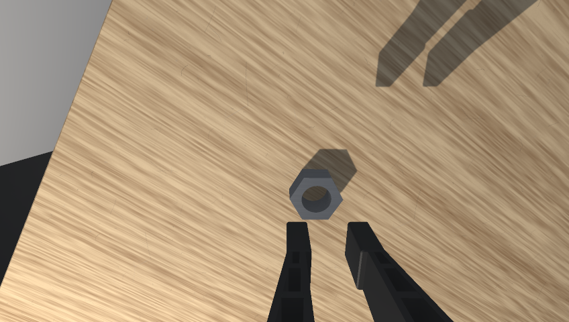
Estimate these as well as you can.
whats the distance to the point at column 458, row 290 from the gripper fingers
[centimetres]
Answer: 19.1
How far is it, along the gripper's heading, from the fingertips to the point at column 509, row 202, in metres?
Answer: 0.073
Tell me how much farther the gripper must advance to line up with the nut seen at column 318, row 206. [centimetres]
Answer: 6.4
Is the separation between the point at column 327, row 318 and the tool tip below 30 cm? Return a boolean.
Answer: true
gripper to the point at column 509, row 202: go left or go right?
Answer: right
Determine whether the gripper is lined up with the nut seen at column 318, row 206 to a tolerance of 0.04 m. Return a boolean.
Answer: true
